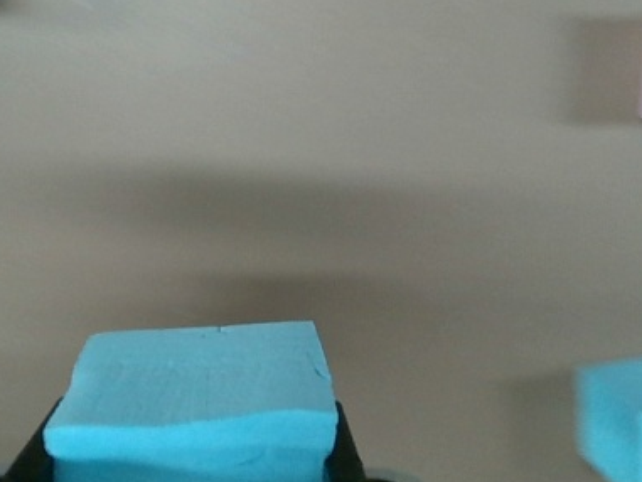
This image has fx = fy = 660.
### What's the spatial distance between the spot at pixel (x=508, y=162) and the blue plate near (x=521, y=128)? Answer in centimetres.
No blue plate in view.

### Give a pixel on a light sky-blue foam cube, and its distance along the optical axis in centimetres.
(x=196, y=449), 13.1 centimetres

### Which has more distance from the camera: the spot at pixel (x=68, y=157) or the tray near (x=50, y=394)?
Not in frame.

